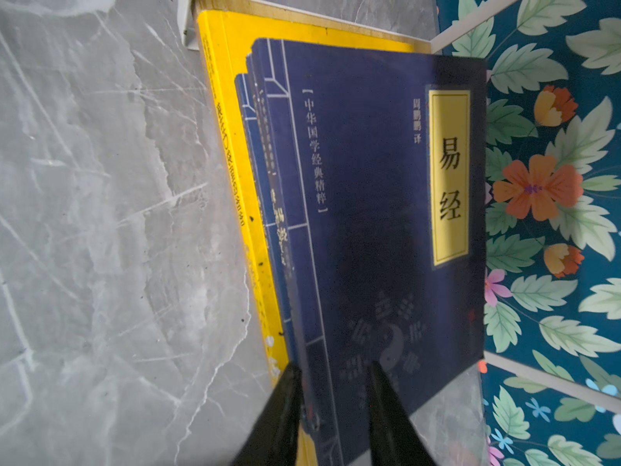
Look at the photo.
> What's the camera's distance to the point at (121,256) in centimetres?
15.1 centimetres
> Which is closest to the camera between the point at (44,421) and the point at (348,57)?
the point at (348,57)
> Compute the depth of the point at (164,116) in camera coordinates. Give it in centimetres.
15.8 centimetres
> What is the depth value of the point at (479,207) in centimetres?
16.0 centimetres
